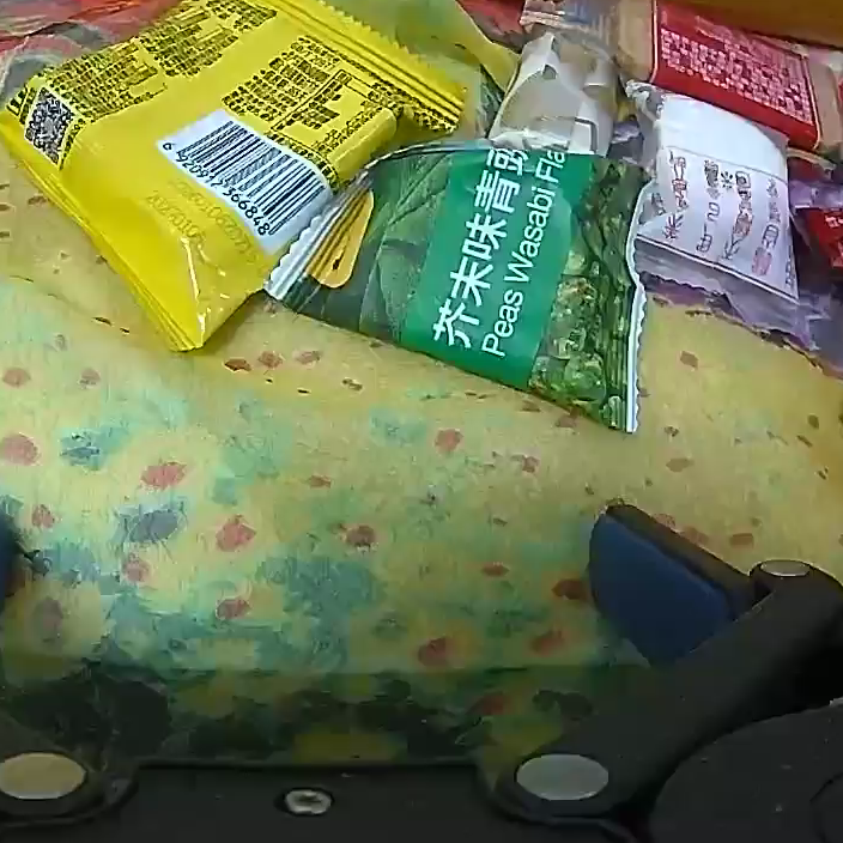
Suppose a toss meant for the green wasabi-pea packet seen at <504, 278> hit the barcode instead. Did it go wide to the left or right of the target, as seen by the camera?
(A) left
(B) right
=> A
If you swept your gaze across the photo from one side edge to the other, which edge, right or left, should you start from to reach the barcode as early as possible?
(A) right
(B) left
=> B
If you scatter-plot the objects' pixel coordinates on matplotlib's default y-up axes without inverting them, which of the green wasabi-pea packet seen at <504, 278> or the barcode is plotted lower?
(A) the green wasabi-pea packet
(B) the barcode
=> B
